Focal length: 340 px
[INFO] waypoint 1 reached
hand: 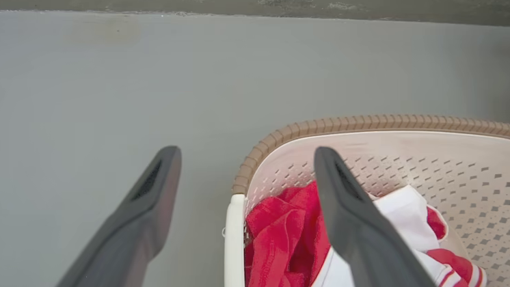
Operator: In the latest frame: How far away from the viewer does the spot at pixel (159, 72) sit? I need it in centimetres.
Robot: 42.3 cm, roughly.
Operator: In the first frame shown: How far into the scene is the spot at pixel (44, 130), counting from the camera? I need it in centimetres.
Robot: 35.6 cm, roughly.
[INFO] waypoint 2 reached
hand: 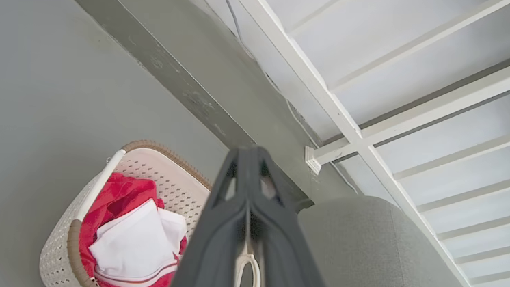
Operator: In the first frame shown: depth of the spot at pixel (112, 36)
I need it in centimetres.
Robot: I'd say 43.9 cm.
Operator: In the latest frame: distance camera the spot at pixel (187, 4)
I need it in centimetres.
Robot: I'd estimate 85.3 cm.
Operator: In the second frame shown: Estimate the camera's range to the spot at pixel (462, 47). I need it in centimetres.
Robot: The camera is 99.8 cm from the spot at pixel (462, 47).
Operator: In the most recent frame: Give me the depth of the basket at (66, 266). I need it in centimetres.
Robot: It's about 33.8 cm away.
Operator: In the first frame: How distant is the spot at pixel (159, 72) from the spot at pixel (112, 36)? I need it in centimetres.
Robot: It's about 9.0 cm.
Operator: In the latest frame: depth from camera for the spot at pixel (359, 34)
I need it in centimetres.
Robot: 102.4 cm from the camera.
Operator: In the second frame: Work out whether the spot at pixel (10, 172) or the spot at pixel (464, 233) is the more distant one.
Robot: The spot at pixel (464, 233) sits farther back.
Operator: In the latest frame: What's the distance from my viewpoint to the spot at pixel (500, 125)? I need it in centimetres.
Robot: It's roughly 106.2 cm from the lens.
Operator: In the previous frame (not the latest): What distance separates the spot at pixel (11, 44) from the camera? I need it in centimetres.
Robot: I'd estimate 40.5 cm.
